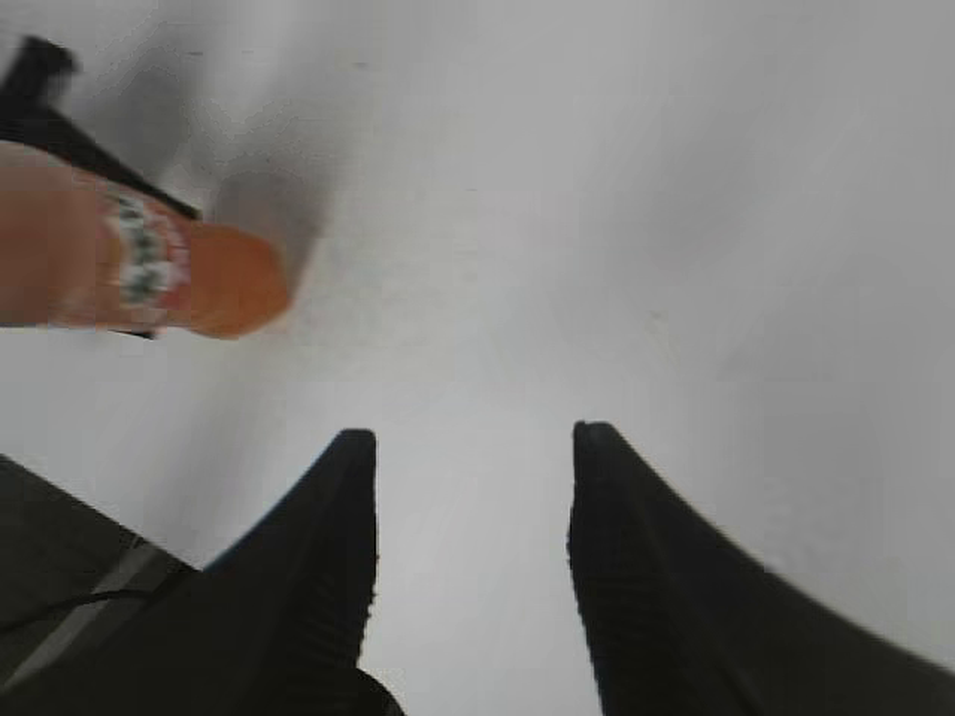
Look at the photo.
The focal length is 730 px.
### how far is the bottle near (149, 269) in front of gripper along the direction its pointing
179 millimetres

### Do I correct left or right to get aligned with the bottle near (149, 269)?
left

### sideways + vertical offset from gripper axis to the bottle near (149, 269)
left 125 millimetres / down 25 millimetres

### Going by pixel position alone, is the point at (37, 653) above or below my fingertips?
below

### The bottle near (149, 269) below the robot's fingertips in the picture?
no

